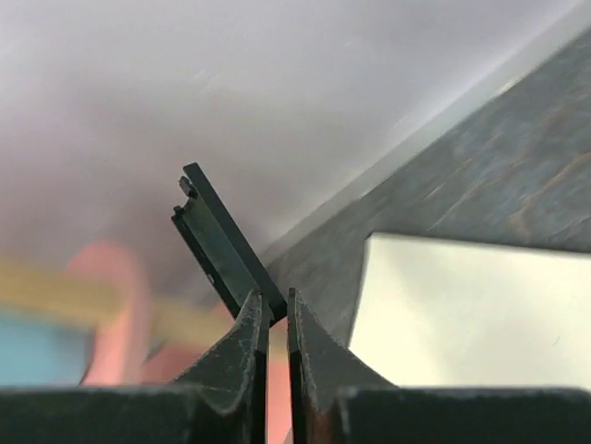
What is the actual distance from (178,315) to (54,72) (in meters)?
0.192

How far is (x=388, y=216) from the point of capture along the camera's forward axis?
425 millimetres

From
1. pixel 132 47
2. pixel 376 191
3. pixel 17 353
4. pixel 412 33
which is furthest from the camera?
pixel 376 191

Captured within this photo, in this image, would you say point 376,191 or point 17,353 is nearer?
point 17,353

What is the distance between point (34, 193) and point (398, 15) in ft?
1.108

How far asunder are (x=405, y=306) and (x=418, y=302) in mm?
11

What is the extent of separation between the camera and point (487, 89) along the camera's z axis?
40.3cm

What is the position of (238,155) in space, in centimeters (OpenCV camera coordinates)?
(-5.2, -6.0, 42.3)

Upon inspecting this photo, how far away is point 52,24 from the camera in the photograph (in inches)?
11.75

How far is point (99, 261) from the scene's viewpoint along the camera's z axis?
312 mm

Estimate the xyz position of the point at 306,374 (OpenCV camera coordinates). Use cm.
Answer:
(0.2, 2.8, 8.3)

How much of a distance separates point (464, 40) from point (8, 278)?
0.375 meters

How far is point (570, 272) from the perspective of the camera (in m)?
0.290

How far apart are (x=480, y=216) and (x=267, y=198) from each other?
0.208 m

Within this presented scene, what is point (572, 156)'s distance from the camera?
33.2 centimetres

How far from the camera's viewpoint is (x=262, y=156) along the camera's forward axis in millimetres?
431

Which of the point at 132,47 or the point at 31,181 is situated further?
the point at 31,181

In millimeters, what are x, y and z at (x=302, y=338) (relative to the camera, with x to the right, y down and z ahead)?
(2, 26, 102)

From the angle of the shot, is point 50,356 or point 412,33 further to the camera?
point 412,33

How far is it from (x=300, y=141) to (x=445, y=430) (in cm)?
40.5

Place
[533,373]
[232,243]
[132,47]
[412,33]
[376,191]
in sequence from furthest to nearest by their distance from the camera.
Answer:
[376,191], [412,33], [132,47], [533,373], [232,243]

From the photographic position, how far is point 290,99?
390 mm

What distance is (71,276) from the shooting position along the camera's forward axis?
0.279 m
